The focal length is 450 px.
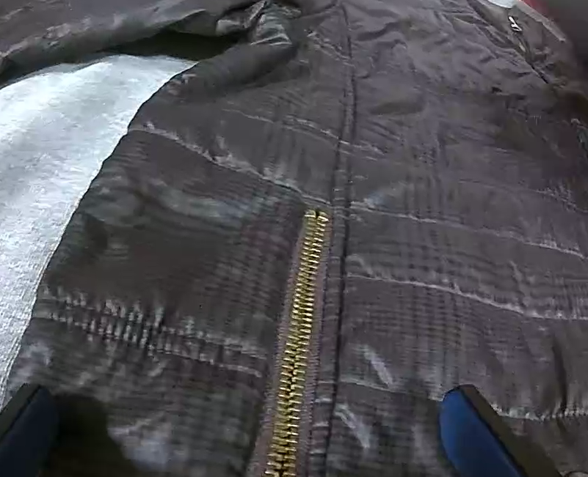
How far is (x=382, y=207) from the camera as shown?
0.171 m

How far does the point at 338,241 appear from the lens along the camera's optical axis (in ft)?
0.510

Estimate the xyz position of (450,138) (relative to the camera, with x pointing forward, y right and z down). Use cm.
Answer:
(21.4, 7.9, -5.0)

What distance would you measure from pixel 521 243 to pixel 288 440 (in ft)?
0.419

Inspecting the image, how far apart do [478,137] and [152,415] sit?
0.204 m

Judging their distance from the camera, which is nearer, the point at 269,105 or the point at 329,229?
the point at 329,229

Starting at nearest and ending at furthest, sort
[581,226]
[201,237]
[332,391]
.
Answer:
[332,391], [201,237], [581,226]

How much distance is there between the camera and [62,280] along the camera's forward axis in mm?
125

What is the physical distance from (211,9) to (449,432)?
217 millimetres

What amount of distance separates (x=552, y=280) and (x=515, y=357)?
0.047 m

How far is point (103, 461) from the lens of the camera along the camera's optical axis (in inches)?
3.69

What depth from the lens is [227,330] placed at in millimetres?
124

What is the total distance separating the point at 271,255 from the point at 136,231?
45 mm

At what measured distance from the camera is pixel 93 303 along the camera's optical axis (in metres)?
0.122

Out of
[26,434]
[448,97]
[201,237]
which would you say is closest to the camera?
[26,434]

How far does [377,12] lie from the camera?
1.034 ft

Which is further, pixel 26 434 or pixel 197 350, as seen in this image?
pixel 197 350

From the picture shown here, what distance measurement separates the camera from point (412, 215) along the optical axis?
171 millimetres

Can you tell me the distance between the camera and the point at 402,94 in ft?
0.771

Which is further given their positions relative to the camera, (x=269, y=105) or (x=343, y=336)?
(x=269, y=105)

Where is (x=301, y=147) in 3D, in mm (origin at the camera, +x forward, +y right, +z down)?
(185, 3, -38)

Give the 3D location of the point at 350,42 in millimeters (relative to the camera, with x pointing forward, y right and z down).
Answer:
(268, 38, -125)

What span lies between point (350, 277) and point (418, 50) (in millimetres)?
209
